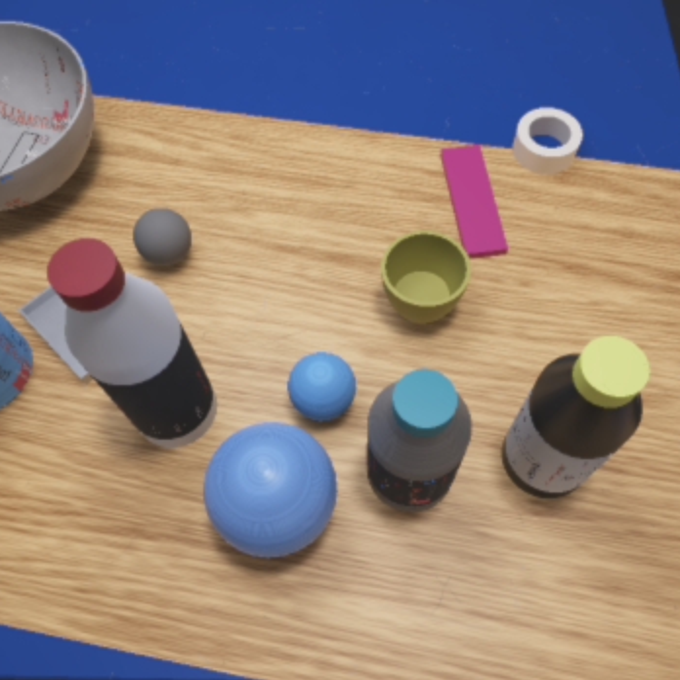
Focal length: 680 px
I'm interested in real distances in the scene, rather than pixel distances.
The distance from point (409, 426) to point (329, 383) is 9.7 centimetres.
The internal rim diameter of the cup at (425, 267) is 5.2 centimetres.
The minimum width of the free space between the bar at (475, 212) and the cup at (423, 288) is 2.4 centimetres.
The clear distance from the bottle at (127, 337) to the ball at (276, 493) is 3.1 centimetres.
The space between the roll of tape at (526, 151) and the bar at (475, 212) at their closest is 2.6 centimetres.
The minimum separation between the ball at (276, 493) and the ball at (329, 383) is 1.8 centimetres.
